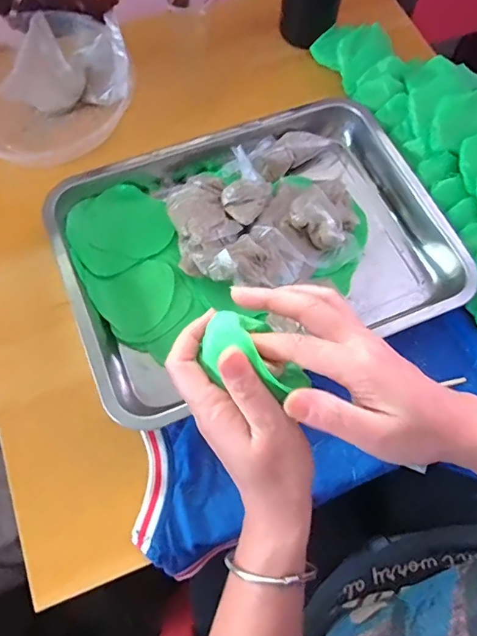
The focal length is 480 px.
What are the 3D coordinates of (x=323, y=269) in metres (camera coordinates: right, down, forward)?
(0.084, -0.048, 0.469)

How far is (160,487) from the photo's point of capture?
1.317 feet

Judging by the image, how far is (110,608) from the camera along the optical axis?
24.78 inches

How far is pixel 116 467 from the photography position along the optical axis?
0.43 meters

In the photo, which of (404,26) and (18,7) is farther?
(404,26)

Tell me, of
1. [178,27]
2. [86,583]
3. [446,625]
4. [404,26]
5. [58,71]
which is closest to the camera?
[446,625]

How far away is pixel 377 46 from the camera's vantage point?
0.58 m

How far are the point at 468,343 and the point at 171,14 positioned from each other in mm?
514

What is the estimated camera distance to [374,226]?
0.52 metres

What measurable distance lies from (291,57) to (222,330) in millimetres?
477

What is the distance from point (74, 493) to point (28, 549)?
2.08 inches

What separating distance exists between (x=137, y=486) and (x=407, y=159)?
0.42 m

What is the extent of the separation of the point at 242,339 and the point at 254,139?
1.058 feet

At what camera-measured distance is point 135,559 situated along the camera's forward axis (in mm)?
398

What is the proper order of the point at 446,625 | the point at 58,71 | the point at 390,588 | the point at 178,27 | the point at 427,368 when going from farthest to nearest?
the point at 178,27 → the point at 58,71 → the point at 427,368 → the point at 390,588 → the point at 446,625

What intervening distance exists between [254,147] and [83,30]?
0.26 m

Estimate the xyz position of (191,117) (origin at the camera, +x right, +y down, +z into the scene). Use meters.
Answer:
(-0.058, -0.251, 0.594)

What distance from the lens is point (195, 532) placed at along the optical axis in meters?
0.39

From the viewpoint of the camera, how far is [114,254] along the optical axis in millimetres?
466

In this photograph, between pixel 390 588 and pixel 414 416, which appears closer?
pixel 414 416

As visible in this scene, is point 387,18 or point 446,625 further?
point 387,18

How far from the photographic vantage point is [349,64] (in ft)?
1.82

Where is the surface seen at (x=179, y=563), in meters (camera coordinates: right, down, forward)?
(-0.047, 0.198, 0.383)
